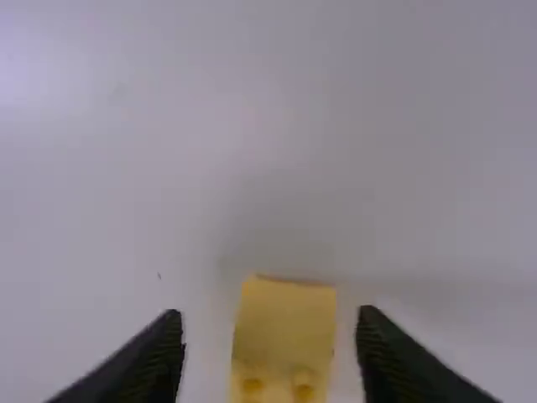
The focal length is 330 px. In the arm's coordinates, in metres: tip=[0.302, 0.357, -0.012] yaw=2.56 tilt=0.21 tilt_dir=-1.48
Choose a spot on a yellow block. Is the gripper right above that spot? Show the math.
Yellow block: pixel (285, 328)
Where the gripper would land: (273, 320)
Offset right in the picture ≈ 0.004 m
Offset up in the picture ≈ -0.002 m
Picture right, in the arm's axes = (cos(yaw), sin(yaw)) = (cos(2.56), sin(2.56)) = (-0.836, 0.549)
Picture up, in the arm's axes = (-sin(yaw), cos(yaw)) = (-0.549, -0.836)
Move = offset right × picture right + offset up × picture up = 0.004 × (-0.836, 0.549) + (-0.002) × (-0.549, -0.836) = (-0.002, 0.004) m
New position = tip + move = (0.302, 0.357) + (-0.002, 0.004) = (0.300, 0.361) m
Distance to move = √((-0.002)² + 0.004²) = 0.004 m
Lined up (within 0.02 m)? 0.004 < 0.02, so yes
